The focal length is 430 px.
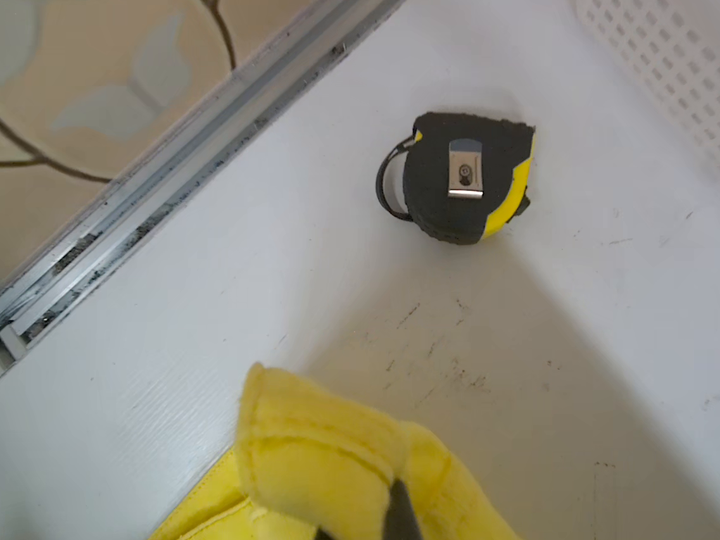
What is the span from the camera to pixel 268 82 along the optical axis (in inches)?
12.40

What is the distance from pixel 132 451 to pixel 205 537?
2.60 inches

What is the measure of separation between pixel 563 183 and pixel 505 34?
103 mm

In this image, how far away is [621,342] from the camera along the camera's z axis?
0.25m

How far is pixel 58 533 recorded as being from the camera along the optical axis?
25.9cm

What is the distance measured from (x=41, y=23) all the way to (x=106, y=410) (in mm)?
203

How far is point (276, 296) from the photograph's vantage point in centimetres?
26.8

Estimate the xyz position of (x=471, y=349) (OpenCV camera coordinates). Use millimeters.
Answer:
(68, 44, 256)

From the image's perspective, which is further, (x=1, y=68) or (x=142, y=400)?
(x=142, y=400)

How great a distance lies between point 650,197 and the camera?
0.857 ft

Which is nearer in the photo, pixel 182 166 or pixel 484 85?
pixel 484 85

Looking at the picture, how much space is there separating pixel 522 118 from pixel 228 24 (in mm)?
212

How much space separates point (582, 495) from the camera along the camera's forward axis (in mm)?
242

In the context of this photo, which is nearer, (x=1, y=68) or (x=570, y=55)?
(x=1, y=68)

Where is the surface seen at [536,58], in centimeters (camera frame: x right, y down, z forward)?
(11.8, -13.1, 27.6)

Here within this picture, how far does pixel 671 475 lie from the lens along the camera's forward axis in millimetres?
240

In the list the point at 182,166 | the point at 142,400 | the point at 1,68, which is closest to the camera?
the point at 1,68

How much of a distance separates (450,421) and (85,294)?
0.805 ft

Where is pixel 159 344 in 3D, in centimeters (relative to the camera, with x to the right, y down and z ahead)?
(-12.5, 4.3, 26.9)

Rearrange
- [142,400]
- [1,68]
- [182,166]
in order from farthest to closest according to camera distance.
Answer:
[182,166], [142,400], [1,68]

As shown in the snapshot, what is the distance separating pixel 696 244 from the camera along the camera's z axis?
0.26 m

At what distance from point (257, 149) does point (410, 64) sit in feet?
0.38

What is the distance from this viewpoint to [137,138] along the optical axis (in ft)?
1.04
